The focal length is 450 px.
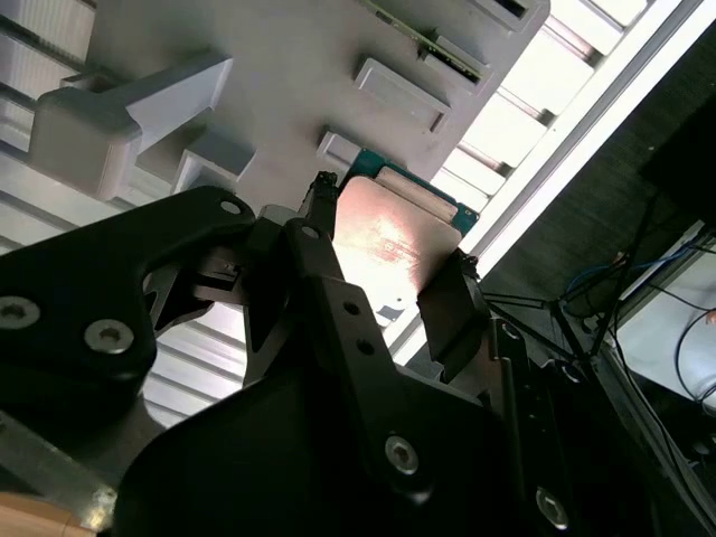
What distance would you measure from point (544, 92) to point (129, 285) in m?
0.267

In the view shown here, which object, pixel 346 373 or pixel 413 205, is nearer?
pixel 346 373

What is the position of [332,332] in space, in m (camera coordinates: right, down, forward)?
(-0.004, 0.012, 0.078)

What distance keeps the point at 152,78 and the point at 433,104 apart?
0.148m

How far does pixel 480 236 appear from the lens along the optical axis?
320 millimetres

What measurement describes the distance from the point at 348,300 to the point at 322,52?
21.0 cm

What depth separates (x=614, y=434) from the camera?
3.67 inches

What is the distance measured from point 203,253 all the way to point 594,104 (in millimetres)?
265

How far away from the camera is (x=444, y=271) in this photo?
154 millimetres

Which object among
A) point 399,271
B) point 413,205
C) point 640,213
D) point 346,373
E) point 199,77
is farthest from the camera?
point 640,213

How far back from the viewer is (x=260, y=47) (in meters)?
0.253

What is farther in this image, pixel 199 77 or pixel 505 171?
pixel 505 171

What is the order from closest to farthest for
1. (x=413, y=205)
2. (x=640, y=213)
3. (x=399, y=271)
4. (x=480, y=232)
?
1. (x=413, y=205)
2. (x=399, y=271)
3. (x=480, y=232)
4. (x=640, y=213)

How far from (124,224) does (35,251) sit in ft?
0.056

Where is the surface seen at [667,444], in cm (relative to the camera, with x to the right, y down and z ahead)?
(70.2, 40.2, 98.9)

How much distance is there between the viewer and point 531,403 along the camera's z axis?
8.8 cm

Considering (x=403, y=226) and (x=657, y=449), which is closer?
(x=403, y=226)

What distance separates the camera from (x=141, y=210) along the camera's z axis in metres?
0.090

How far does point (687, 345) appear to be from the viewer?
126.2 cm

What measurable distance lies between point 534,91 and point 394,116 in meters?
0.085

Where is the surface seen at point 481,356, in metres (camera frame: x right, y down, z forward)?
(0.032, 0.023, 0.111)

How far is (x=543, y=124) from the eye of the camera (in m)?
0.277

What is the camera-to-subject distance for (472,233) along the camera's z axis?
1.045 ft
